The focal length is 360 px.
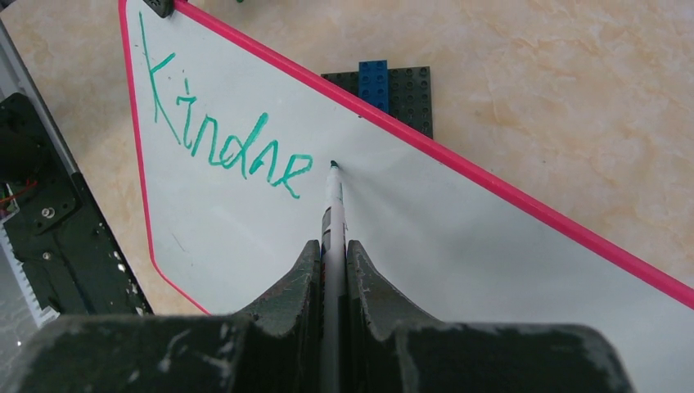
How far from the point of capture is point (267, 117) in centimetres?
19.8

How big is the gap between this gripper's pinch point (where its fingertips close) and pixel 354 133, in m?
0.06

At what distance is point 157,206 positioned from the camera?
311 mm

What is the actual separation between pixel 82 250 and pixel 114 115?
0.18 meters

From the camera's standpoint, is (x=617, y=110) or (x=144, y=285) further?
(x=144, y=285)

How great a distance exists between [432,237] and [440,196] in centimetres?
2.6

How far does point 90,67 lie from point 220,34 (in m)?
0.43

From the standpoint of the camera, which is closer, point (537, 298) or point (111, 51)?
point (537, 298)

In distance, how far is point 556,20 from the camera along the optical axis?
1.319 ft

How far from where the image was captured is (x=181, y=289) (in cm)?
38.2

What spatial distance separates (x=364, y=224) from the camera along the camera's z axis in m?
0.20

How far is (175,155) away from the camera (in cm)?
26.1

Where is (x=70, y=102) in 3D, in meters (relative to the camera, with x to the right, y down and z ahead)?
(-0.378, -0.131, 0.477)

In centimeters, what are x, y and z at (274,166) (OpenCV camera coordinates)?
(-4.4, -2.0, 21.5)

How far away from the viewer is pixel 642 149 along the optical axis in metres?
0.37

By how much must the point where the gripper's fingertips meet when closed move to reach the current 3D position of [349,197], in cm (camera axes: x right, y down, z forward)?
(0.5, -2.1, 4.7)

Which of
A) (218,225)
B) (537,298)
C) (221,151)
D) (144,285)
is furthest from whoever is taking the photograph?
(144,285)

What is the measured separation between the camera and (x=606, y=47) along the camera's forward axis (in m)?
0.39

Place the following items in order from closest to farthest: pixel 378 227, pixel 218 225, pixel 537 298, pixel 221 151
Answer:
pixel 537 298 < pixel 378 227 < pixel 221 151 < pixel 218 225

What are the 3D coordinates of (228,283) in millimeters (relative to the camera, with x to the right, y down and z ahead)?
(-111, 79, 328)

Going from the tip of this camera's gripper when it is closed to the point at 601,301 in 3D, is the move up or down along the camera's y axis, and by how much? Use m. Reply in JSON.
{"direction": "down", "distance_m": 0.024}

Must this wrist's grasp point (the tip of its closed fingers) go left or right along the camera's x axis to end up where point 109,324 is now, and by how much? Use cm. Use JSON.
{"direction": "left", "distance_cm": 1.9}

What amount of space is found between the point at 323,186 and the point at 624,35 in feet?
1.35

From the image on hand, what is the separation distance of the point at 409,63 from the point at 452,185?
0.984 feet

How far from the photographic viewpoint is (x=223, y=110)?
21.3 cm

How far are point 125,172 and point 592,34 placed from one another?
1.908 ft

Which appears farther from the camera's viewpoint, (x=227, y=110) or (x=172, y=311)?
(x=172, y=311)
